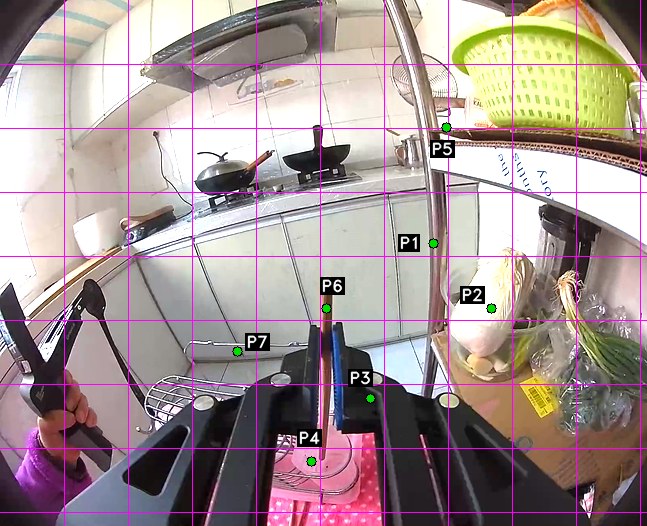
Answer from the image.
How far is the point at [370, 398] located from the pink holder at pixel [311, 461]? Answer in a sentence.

As the crow flies, the point at [370, 398] to the pink holder at pixel [311, 461] is 192 mm.

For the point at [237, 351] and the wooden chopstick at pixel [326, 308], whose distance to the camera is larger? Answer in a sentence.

In this photo, of the point at [237, 351] and the wooden chopstick at pixel [326, 308], the more distant one is the point at [237, 351].

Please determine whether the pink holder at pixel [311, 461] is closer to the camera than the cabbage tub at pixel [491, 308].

yep

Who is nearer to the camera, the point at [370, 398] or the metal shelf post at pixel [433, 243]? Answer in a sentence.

Comparing how far the point at [370, 398] and the metal shelf post at pixel [433, 243] are from the camera, the nearer is the point at [370, 398].

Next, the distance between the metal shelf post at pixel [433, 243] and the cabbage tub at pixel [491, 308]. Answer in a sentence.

The vector from the metal shelf post at pixel [433, 243] to the cabbage tub at pixel [491, 308] has a length of 167 mm.

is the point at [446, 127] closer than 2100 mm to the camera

yep

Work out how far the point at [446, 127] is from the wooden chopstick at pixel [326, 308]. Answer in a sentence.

The distance separating the point at [446, 127] and the wooden chopstick at pixel [326, 308] is roughly 1181 mm.

